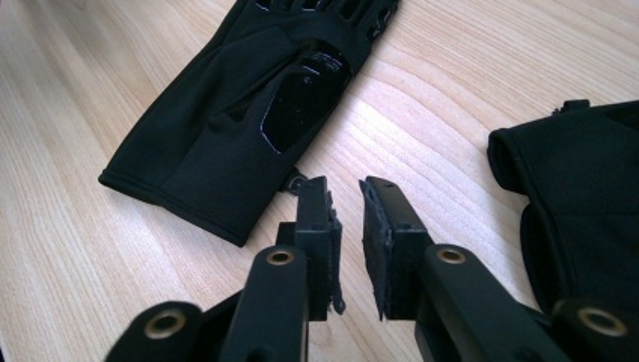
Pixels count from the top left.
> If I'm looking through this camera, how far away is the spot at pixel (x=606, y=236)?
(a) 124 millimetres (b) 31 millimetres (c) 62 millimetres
(a) 124 millimetres
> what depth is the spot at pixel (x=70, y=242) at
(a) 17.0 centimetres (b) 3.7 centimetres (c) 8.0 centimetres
(a) 17.0 centimetres
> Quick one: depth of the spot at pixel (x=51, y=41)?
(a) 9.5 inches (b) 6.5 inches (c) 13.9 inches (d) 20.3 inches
(a) 9.5 inches
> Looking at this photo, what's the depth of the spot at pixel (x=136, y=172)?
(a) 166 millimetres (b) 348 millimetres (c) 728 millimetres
(a) 166 millimetres
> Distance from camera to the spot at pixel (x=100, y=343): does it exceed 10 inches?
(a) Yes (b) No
(b) No
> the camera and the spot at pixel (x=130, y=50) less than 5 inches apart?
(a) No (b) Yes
(a) No
